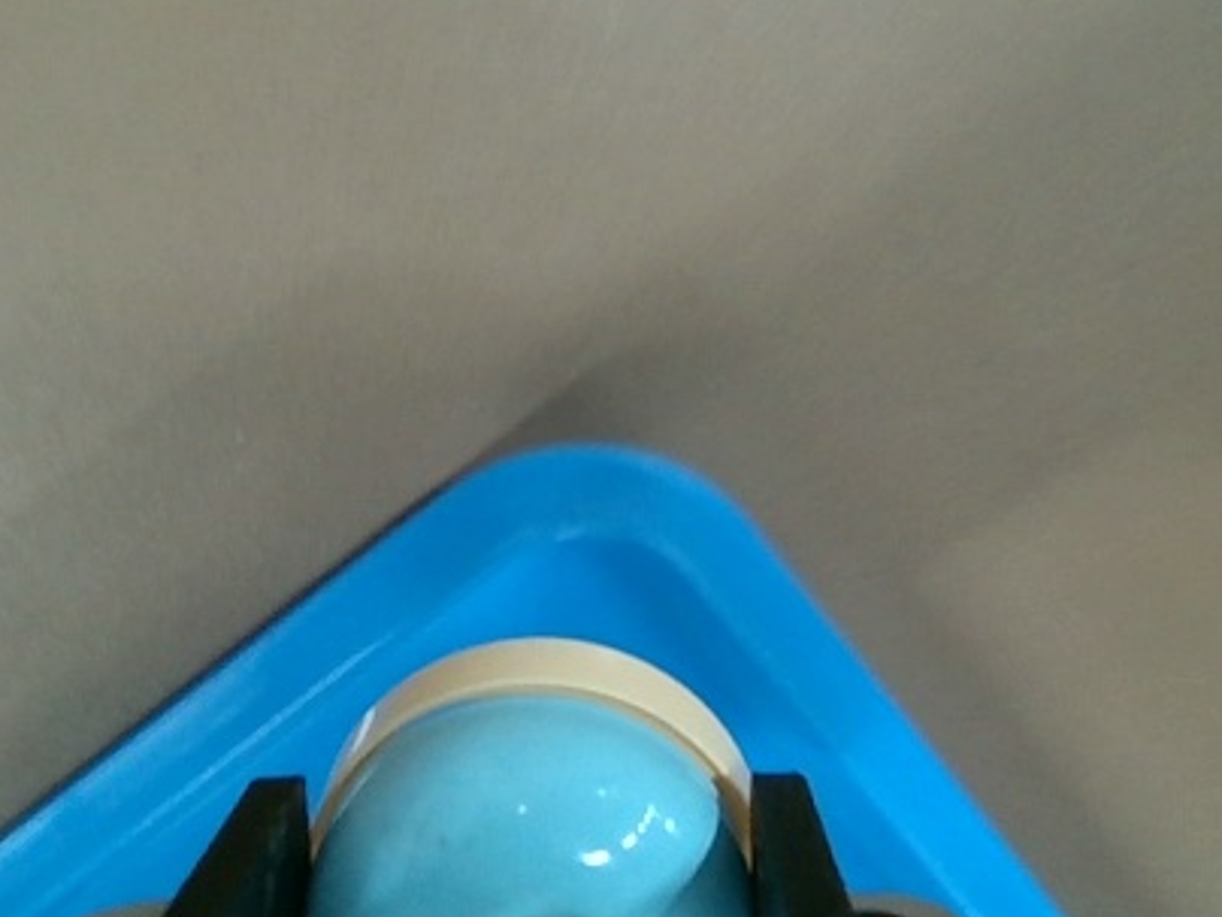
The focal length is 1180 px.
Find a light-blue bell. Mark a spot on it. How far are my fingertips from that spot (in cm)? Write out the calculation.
Where the fingertips would meet: at (525, 824), depth ≈ 16.4 cm
Light-blue bell: at (536, 891), depth ≈ 13.3 cm
Ahead = object depth - fingertip depth = 13.3 - 16.4 = -3.1 cm
Right of the fingertips ≈ 0.3 cm
Down from the fingertips ≈ -0.4 cm
Total distance = √(ahead² + right² + down²) = √((-3.1)² + 0.3² + (-0.4)²) = 3.1 cm
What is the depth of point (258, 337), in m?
0.217
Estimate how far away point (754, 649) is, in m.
0.203
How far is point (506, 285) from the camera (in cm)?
21.8
